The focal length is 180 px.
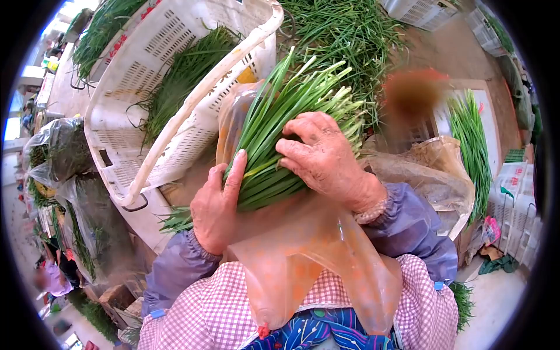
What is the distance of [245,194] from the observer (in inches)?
10.08

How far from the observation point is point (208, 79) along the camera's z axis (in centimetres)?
30.2

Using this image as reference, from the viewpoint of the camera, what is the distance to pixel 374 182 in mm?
217

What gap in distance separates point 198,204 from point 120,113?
26.56 inches

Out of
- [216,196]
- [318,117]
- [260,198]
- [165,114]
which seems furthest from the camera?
[165,114]

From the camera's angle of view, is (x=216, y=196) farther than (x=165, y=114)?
No

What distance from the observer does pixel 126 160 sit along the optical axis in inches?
19.50

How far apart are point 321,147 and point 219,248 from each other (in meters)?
0.202

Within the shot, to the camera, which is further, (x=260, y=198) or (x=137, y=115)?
(x=137, y=115)

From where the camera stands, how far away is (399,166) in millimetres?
373

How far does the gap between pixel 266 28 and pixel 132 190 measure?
1.603 feet

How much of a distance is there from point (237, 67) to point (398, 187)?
41.8 centimetres

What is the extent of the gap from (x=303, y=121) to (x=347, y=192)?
0.103 meters

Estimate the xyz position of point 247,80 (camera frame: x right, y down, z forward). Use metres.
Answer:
(-0.076, -0.271, 0.444)

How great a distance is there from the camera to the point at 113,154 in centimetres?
44.3

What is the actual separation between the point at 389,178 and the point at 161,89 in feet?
3.154

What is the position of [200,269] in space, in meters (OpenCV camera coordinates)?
(-0.111, 0.138, 0.223)

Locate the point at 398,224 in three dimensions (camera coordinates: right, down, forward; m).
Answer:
(0.163, 0.063, 0.188)

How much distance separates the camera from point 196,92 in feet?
1.005

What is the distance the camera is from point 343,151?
199 millimetres

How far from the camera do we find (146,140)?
2.012ft

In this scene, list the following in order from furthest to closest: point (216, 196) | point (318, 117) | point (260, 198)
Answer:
point (260, 198) → point (216, 196) → point (318, 117)
